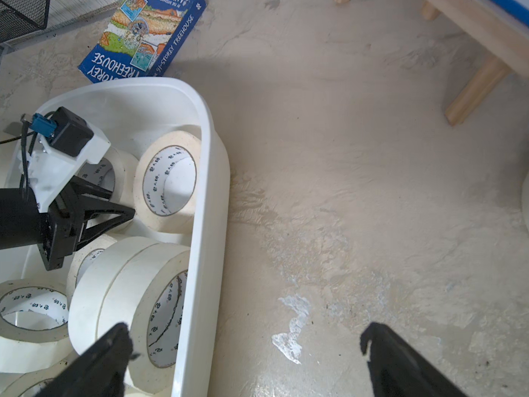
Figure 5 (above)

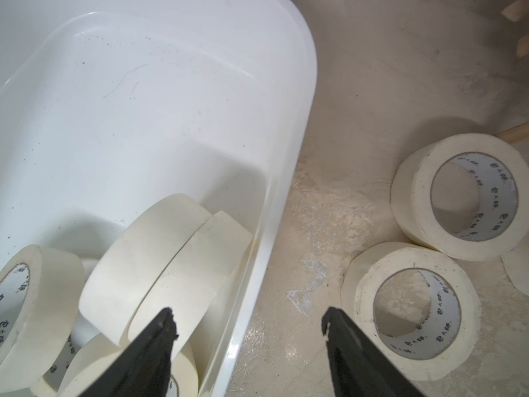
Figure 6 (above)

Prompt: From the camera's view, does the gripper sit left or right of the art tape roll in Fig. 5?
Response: right

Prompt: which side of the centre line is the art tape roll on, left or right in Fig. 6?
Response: right

